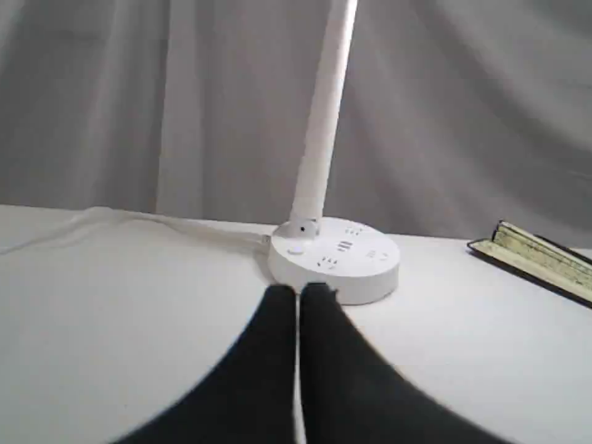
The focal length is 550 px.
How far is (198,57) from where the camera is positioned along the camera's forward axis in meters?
1.333

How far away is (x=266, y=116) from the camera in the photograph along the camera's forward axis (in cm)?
138.3

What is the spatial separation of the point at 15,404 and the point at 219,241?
11.79 inches

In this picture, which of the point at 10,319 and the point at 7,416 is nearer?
the point at 7,416

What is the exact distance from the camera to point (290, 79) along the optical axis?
1356 millimetres

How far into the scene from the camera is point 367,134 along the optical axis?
1.483 metres

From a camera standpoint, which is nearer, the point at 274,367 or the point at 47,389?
the point at 274,367

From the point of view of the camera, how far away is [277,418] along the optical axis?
0.226 feet

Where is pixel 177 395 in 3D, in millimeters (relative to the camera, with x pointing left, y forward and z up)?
(89, 424, -129)

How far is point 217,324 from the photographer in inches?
20.10

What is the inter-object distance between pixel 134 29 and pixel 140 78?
0.116 metres

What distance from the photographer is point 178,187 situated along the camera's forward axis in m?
1.439

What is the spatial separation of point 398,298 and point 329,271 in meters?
0.083

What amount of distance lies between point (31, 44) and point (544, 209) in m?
1.408

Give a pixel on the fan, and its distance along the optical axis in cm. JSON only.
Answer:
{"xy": [579, 280], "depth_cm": 65.1}

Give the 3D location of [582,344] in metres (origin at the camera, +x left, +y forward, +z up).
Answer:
(-0.269, 0.538, -0.115)

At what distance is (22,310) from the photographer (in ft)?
1.641

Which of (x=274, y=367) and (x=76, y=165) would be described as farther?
(x=76, y=165)
